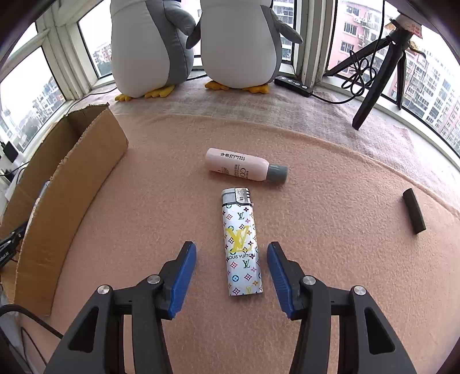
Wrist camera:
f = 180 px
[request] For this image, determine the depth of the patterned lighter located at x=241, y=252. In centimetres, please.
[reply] The patterned lighter located at x=241, y=252 sits about 12 cm away.
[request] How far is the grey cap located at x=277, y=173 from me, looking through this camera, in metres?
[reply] About 0.14 m.
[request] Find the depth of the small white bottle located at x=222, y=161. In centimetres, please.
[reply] Estimated at 15 cm.
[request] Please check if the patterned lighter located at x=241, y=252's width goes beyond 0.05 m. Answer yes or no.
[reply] No.
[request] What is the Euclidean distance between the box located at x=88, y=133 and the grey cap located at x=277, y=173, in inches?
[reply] Approximately 7 in.
